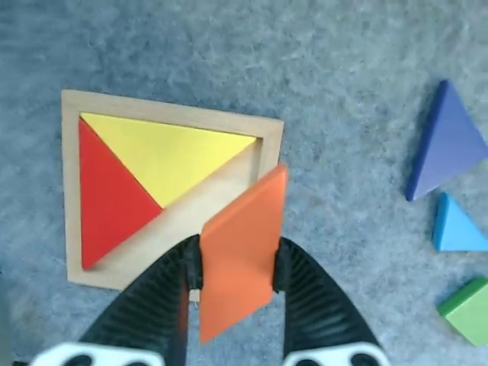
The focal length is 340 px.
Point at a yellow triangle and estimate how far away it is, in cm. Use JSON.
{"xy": [170, 158], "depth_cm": 19.1}
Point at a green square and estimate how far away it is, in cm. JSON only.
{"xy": [465, 309], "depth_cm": 21.2}
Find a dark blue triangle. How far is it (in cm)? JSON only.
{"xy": [453, 148], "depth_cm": 18.1}
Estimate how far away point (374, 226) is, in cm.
20.8
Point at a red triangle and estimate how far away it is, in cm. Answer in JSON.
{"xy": [117, 206], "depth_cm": 20.0}
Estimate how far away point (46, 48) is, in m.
0.186
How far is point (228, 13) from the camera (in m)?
0.176
